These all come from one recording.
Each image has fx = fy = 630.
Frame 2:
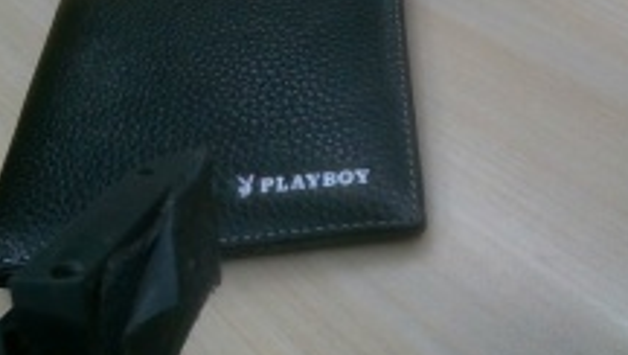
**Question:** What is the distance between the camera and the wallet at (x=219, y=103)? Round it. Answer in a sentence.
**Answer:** The camera is 0.17 meters from the wallet at (x=219, y=103).

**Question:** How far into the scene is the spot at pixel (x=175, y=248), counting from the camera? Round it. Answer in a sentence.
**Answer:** It's roughly 0.08 meters from the lens.

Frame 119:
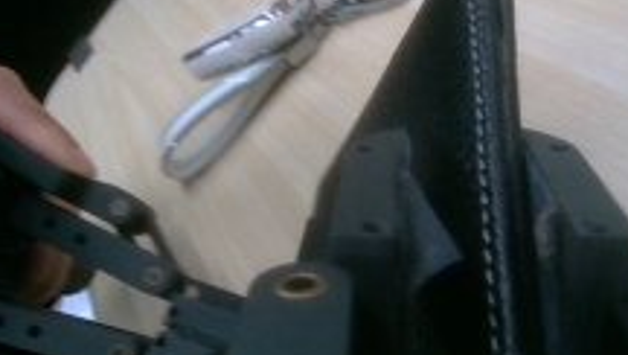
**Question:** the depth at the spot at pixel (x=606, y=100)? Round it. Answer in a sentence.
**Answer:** The camera is 0.16 meters from the spot at pixel (x=606, y=100).

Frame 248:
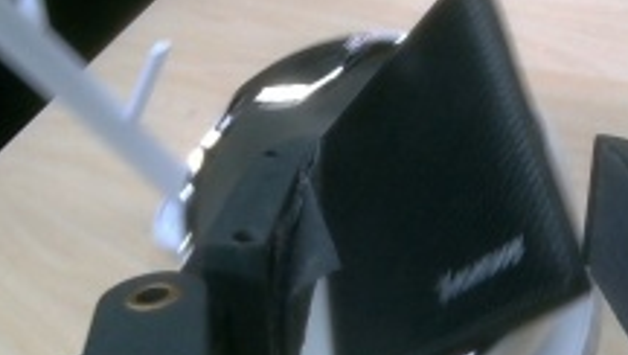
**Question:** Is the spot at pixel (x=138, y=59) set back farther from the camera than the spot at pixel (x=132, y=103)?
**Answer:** Yes.

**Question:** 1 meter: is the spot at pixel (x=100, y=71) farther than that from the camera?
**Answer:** No.

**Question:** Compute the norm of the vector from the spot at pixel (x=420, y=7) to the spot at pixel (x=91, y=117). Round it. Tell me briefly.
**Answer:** Best guess: 0.22 meters.

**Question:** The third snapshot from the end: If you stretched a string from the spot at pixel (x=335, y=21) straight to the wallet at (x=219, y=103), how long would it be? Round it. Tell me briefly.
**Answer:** About 0.04 meters apart.

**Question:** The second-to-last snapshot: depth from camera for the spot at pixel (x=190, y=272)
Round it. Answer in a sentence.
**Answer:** It's roughly 0.26 meters from the lens.

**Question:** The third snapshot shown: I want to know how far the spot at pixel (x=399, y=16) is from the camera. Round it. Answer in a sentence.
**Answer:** Its depth is about 0.41 meters.

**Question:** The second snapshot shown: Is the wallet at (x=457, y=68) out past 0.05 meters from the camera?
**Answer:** Yes.

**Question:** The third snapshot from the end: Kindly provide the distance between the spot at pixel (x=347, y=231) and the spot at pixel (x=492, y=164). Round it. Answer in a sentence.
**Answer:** That's roughly 0.04 meters.

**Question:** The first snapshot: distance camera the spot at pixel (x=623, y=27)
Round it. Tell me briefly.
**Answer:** Estimated at 0.17 meters.

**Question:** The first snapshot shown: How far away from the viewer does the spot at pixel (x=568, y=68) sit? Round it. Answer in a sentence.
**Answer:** Its depth is about 0.17 meters.

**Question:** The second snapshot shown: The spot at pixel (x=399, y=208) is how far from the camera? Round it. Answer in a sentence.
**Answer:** It's about 0.08 meters away.

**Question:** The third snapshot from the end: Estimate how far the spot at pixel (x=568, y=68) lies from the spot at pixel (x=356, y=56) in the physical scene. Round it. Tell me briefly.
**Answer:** Best guess: 0.06 meters.

